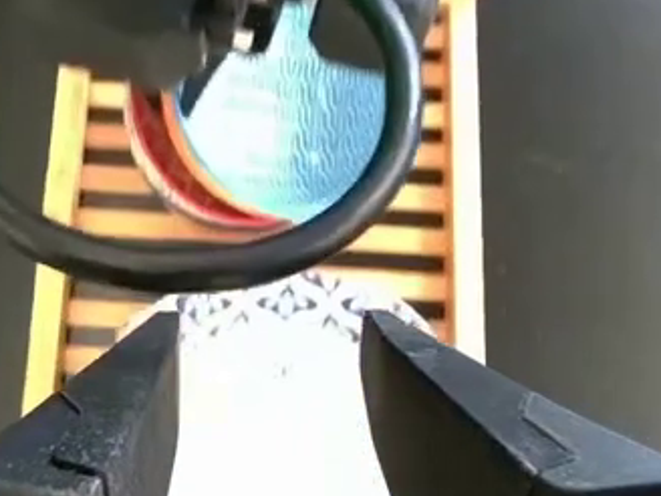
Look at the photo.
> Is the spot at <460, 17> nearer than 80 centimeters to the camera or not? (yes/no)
yes
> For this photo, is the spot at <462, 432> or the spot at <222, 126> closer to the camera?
the spot at <462, 432>
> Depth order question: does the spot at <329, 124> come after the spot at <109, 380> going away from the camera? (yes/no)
yes
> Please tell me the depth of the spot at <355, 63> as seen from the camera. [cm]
23.2 centimeters
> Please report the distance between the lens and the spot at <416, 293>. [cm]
39.8 centimeters
